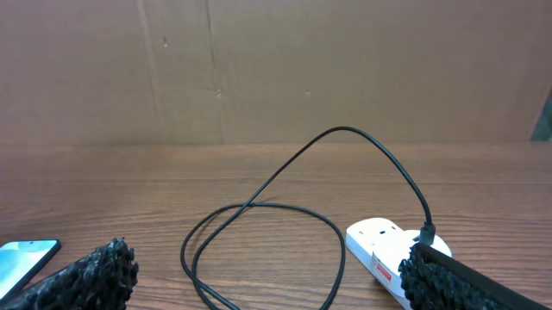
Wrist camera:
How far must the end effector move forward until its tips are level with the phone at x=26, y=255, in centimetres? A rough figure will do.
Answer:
Still 19 centimetres.
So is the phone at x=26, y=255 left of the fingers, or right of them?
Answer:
Confirmed: left.
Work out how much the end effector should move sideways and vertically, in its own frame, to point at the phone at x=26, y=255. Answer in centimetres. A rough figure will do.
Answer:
You'd move 31 centimetres left and 18 centimetres down.
